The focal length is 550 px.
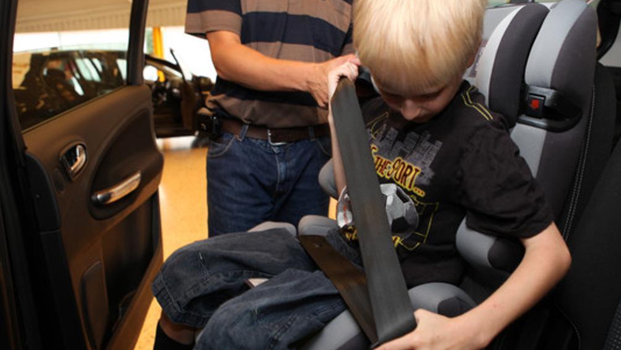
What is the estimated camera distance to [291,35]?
1.35 meters

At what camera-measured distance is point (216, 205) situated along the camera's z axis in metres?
1.41

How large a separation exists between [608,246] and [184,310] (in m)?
0.73

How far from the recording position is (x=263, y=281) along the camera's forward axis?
2.93 feet

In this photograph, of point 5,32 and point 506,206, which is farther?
point 5,32

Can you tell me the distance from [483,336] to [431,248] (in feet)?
0.62

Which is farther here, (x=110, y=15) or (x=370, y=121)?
(x=110, y=15)

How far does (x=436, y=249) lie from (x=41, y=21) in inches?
82.5

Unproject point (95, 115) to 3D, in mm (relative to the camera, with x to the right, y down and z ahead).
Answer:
(-540, -150, 1397)

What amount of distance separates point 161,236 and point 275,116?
2.48ft

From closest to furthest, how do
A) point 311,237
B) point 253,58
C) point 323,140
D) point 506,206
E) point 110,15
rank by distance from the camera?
point 506,206 < point 311,237 < point 253,58 < point 323,140 < point 110,15

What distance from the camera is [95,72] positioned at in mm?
1825

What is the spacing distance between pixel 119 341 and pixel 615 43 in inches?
83.2

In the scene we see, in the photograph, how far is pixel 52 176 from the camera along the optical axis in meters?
1.14

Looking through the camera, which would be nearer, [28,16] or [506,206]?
[506,206]

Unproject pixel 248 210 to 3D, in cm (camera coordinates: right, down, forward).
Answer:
(-16, 9, 139)

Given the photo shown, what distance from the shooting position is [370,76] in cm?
95

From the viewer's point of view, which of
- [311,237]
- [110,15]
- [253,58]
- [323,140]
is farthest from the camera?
[110,15]

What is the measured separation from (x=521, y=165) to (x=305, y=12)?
711 millimetres

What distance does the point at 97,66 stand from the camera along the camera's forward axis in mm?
1875

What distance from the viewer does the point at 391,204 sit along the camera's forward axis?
93 centimetres

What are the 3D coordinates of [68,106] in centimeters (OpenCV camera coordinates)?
(-63, -18, 146)

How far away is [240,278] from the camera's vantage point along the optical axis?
2.99 ft
